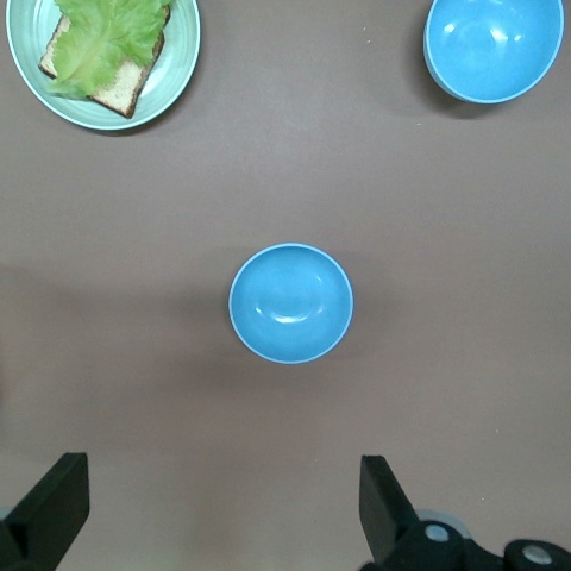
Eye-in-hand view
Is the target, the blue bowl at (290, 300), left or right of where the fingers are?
right
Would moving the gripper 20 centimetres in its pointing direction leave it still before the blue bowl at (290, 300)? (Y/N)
Y
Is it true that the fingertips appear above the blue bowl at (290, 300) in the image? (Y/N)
N
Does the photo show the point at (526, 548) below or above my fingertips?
below
